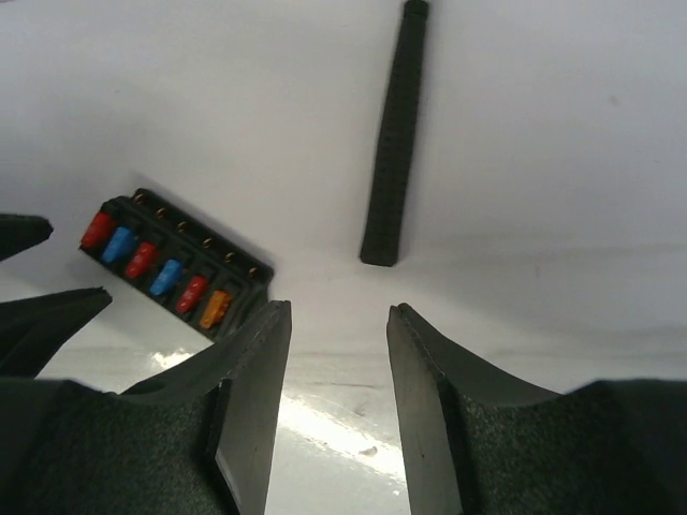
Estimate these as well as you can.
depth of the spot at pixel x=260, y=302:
23.2 cm.
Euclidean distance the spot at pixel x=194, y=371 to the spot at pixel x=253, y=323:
3.4 cm.
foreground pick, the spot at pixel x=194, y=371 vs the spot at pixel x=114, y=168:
The spot at pixel x=194, y=371.
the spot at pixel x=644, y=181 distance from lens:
20.6 cm.
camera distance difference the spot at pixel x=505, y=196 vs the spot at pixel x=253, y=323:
10.0 cm.
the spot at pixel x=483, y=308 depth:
21.9 cm.
